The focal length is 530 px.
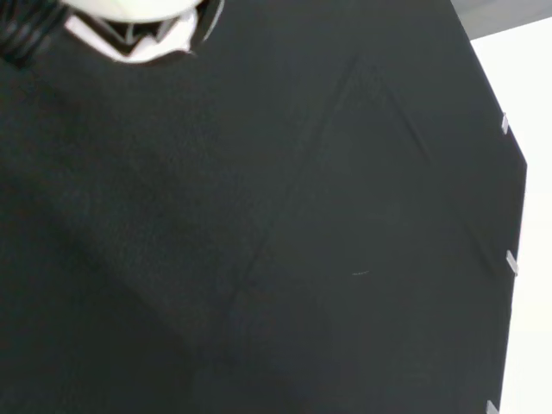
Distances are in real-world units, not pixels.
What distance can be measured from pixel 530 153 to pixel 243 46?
82.8 cm

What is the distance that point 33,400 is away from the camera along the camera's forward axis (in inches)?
11.07

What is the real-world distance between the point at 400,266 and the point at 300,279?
18.5cm

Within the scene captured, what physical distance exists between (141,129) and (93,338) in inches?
5.57

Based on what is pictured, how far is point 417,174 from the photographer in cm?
67.9

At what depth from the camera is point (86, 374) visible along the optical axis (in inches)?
12.03

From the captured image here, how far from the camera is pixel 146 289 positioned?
0.345 meters

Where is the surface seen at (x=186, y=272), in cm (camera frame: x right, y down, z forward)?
(-6.5, 4.5, 37.2)

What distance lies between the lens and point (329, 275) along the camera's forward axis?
0.500 meters

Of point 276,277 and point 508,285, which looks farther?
point 508,285

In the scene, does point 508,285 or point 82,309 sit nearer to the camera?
point 82,309

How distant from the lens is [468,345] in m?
0.705

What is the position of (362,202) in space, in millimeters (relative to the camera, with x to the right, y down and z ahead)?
(91, -6, 567)

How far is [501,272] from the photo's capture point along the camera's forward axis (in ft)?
2.775

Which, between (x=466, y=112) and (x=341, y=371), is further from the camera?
(x=466, y=112)

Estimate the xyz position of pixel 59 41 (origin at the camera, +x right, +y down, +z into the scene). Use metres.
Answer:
(-0.136, -0.103, 0.329)

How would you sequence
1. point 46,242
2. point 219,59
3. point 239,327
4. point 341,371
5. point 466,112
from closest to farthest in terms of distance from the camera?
point 46,242, point 239,327, point 219,59, point 341,371, point 466,112

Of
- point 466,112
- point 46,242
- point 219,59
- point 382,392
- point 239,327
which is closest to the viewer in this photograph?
point 46,242

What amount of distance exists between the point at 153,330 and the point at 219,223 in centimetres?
9.7

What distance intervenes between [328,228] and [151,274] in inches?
8.25

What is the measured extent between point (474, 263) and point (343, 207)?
1.085ft

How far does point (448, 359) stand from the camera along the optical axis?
0.655 meters

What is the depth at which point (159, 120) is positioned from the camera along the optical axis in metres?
0.377
